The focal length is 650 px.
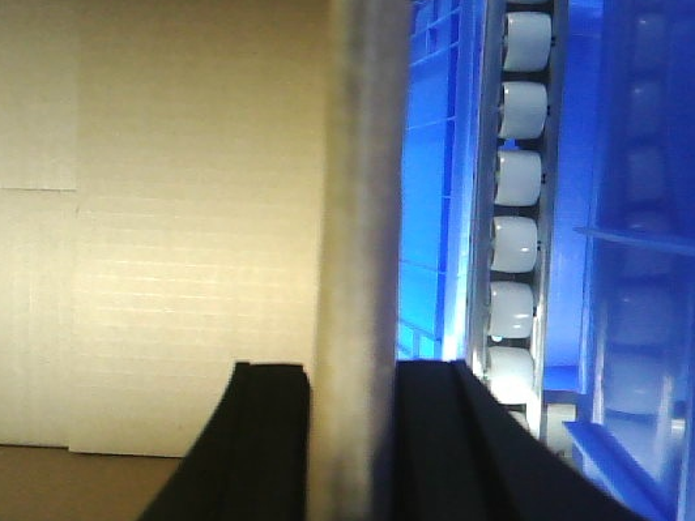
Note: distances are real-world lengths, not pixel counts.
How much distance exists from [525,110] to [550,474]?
298mm

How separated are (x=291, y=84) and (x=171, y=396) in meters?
0.160

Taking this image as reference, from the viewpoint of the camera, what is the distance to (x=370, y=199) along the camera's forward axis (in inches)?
3.15

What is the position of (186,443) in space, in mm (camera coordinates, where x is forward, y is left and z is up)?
(318, 78, -89)

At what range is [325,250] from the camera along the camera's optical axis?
0.083 m

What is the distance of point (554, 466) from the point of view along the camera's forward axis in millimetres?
80

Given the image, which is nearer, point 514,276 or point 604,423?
point 604,423

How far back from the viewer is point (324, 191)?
8.1 centimetres

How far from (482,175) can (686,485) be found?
194 mm

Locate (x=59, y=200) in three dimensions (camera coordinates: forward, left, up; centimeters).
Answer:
(30.6, 13.8, 2.9)

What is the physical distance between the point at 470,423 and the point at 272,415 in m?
0.028

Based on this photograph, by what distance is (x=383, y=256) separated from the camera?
0.269 feet

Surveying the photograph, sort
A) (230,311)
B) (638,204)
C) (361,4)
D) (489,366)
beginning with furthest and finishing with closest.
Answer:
(489,366) > (230,311) > (638,204) > (361,4)

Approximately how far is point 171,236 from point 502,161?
180 millimetres

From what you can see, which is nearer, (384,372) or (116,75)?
(384,372)

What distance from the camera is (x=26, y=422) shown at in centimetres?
31.8

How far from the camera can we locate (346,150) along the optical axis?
79mm

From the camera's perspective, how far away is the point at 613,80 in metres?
0.301

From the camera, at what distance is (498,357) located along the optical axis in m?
0.354

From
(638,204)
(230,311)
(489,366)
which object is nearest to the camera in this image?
(638,204)

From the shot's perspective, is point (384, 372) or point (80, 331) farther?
point (80, 331)

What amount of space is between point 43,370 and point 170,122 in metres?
0.135

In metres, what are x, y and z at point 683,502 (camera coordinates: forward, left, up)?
(0.202, -0.102, -0.074)
